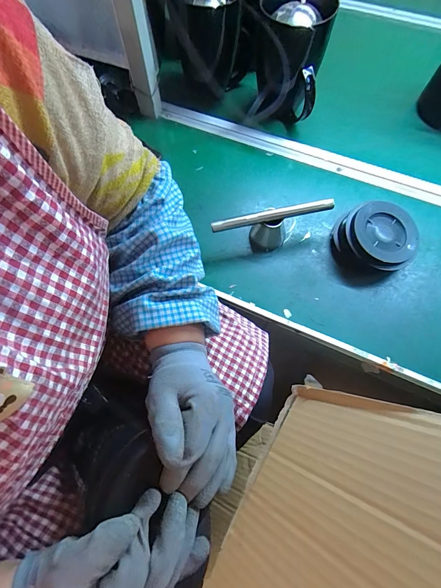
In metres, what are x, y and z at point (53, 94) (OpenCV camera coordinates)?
(-0.114, -0.136, 0.204)

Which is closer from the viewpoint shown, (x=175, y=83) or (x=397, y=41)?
(x=175, y=83)

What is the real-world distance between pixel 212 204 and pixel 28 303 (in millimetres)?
449

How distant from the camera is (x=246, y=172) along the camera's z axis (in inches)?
24.21

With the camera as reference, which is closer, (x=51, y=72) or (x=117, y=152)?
(x=51, y=72)

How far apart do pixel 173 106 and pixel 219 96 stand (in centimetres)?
14.4

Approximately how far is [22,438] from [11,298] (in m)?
0.10

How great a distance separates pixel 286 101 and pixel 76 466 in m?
0.76

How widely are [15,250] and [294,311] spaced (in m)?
0.41

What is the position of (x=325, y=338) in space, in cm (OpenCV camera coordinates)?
(16.5, 7.0, 49.1)

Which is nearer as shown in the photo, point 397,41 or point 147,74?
point 147,74

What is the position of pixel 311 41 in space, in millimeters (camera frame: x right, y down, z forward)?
(174, -485, 592)

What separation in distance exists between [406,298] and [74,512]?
54.7cm

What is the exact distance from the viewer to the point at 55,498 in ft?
1.00

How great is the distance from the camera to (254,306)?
0.51 meters

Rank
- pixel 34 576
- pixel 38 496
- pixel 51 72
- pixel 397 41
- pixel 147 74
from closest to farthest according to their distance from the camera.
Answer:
1. pixel 51 72
2. pixel 34 576
3. pixel 38 496
4. pixel 147 74
5. pixel 397 41

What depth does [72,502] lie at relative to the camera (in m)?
0.31

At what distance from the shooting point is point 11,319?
19.4 cm

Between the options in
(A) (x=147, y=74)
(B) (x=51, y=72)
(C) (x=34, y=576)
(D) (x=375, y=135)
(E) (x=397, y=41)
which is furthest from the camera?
(E) (x=397, y=41)

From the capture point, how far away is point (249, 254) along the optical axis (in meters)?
0.55

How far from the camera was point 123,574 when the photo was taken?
0.727 ft

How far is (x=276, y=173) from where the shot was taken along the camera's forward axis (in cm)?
61.1

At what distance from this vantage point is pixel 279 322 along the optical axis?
50.1 cm
